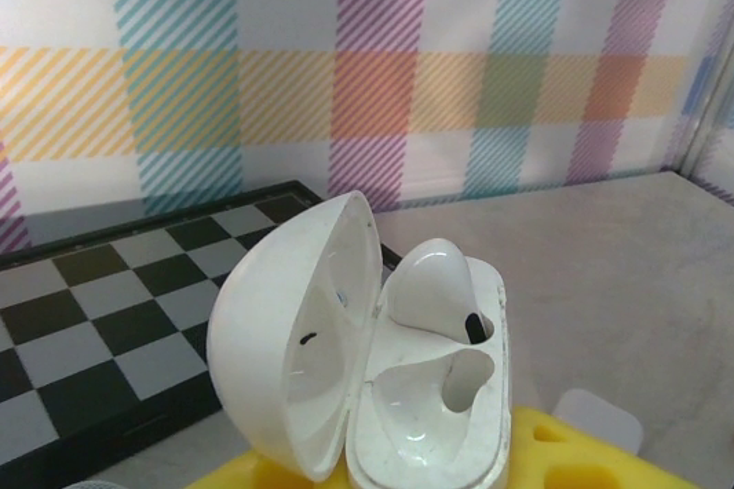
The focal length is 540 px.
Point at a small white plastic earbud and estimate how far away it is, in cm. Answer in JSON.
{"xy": [430, 299], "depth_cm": 7.8}
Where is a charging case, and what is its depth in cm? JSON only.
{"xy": [317, 375], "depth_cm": 6.8}
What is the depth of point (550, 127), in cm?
69.3
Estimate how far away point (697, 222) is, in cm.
69.5
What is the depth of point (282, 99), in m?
0.499
